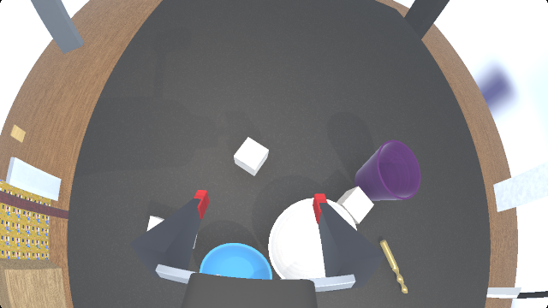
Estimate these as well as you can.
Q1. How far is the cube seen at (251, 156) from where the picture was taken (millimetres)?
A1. about 254 millimetres

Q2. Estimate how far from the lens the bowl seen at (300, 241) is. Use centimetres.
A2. about 24.9 centimetres

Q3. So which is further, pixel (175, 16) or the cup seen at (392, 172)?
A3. pixel (175, 16)

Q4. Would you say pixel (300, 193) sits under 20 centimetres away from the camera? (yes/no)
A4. no

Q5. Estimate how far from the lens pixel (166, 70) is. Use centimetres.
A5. about 33.5 centimetres

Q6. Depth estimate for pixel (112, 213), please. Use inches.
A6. about 8.9 inches

